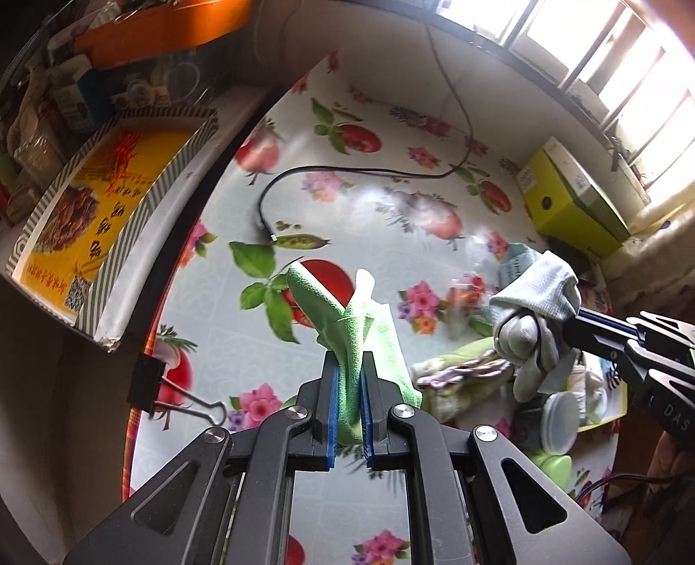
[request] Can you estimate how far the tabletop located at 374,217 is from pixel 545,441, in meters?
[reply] 0.304 m.
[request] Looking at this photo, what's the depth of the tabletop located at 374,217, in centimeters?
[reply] 29.0 cm.
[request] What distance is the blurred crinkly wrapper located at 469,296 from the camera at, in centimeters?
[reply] 24.8 cm.
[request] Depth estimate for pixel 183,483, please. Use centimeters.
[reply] 4.7 cm.
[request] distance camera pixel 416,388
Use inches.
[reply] 7.9 in.
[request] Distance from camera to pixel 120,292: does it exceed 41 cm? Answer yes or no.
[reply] No.
